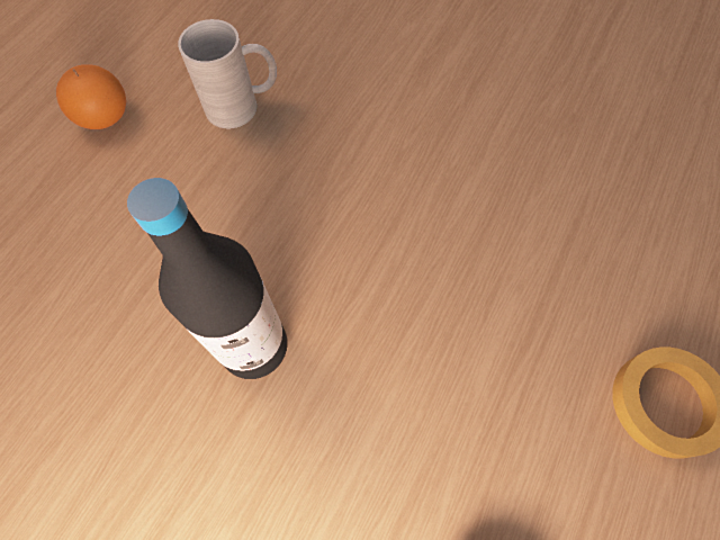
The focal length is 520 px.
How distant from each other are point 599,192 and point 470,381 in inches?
11.79

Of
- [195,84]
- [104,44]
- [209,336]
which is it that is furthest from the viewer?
[104,44]

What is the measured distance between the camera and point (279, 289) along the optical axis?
60.7 centimetres

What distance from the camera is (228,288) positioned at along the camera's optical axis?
0.385 meters

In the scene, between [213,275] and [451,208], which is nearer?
[213,275]

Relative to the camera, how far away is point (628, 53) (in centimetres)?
75.5

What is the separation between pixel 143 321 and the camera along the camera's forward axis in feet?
1.943

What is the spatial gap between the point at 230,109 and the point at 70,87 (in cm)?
19.2

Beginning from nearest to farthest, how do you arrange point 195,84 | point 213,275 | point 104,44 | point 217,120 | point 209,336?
1. point 213,275
2. point 209,336
3. point 195,84
4. point 217,120
5. point 104,44

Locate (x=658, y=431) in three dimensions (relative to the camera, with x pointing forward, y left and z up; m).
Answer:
(0.514, -0.294, -0.159)

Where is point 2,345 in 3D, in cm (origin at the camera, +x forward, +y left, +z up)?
(58.2, 39.8, -8.5)

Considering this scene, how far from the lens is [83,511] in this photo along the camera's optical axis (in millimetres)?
511

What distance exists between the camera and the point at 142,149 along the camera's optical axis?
69.2 centimetres

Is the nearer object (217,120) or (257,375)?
(257,375)

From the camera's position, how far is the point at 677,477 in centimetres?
51.9

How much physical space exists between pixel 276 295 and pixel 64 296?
9.67 inches

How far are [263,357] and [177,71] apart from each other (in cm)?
46.9

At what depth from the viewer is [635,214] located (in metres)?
0.644

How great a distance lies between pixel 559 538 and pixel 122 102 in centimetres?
71.2

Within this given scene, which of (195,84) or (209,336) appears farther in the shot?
(195,84)

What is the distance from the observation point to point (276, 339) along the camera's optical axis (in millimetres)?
517

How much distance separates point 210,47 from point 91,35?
0.822ft

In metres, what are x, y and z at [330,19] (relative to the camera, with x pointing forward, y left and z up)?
(0.789, 0.045, 0.378)
